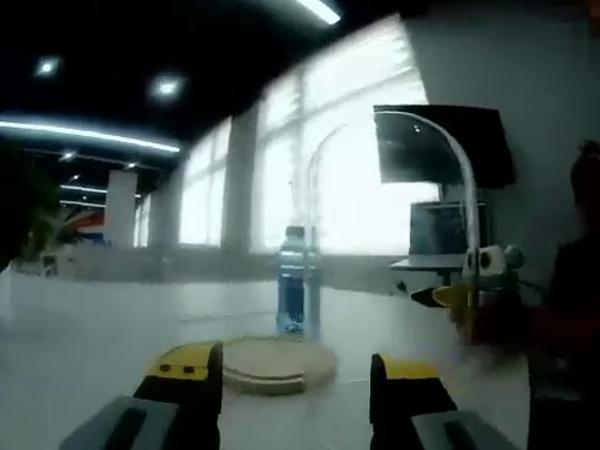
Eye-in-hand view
<question>I'm checking: the surface at (350, 49) further than 4 feet from the camera? Format: JSON</question>
<answer>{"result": true}</answer>
<question>What distance is there between the surface at (297, 166) and the surface at (339, 33), in feet? Format: JSON</question>
<answer>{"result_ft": 4.9}</answer>
<question>How far is the surface at (297, 170) from me, looking through this camera, in feet? Format: JSON</question>
<answer>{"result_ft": 7.3}</answer>
<question>Which of the surface at (245, 132) or the surface at (320, 110) is the shorter distance from the camera? Format: JSON</question>
<answer>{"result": "surface at (320, 110)"}</answer>
<question>What's the camera depth reading for the surface at (339, 33), in feet? Format: JSON</question>
<answer>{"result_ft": 6.6}</answer>
<question>I want to know how far the surface at (254, 246) is from the camera. [feet] Format: JSON</question>
<answer>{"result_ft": 8.4}</answer>
<question>How far away does the surface at (297, 166) sit from the point where this was shot, in feet? Format: JSON</question>
<answer>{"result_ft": 7.3}</answer>
